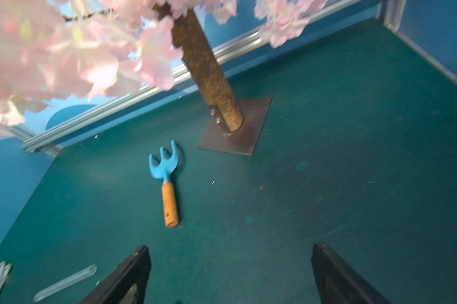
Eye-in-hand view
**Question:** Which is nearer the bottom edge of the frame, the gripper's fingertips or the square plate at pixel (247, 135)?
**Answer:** the gripper's fingertips

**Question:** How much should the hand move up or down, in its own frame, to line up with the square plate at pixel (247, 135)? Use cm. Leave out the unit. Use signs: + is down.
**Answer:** 5.2

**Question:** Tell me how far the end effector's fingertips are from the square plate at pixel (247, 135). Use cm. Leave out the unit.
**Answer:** 30.1

